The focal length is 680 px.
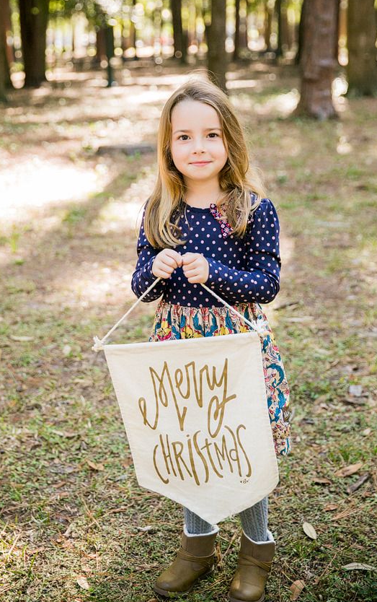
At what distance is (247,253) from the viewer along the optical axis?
212cm

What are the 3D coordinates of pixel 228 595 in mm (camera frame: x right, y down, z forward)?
(132, 977, 2243)

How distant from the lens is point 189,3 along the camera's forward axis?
37.1 m

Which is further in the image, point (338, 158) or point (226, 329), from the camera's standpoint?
point (338, 158)

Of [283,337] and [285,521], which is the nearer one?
[285,521]

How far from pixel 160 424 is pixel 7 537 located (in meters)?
0.94

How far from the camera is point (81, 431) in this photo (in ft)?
10.6

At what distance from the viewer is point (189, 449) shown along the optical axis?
202cm

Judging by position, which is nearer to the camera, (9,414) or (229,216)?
(229,216)

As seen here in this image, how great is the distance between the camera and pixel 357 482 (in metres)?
2.82

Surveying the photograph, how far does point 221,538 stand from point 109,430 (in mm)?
902

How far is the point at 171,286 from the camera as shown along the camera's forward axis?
2119 millimetres

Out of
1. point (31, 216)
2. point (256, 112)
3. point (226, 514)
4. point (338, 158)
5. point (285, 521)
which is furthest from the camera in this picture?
point (256, 112)

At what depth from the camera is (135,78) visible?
828 inches

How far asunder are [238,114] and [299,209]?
4.81 metres

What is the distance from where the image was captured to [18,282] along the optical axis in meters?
5.16

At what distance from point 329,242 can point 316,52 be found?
5558 mm

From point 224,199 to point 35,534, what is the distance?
57.2 inches

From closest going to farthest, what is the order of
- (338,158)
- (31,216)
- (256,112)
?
1. (31,216)
2. (338,158)
3. (256,112)

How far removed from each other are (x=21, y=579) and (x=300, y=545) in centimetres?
99

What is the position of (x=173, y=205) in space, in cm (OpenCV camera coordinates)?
(-5, -29, 211)

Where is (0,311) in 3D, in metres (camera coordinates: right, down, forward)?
(-1.28, 0.07, 4.65)

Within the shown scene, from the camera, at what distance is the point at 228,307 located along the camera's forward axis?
202 centimetres
